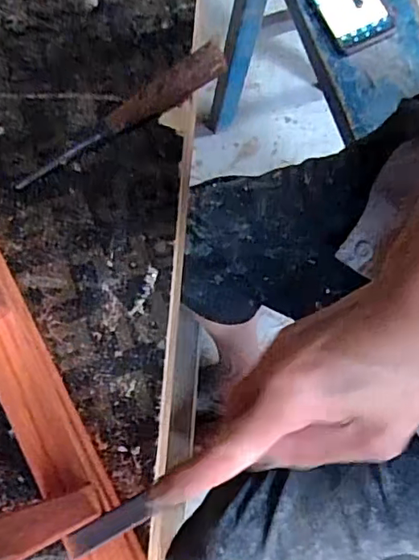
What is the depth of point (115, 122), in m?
0.387
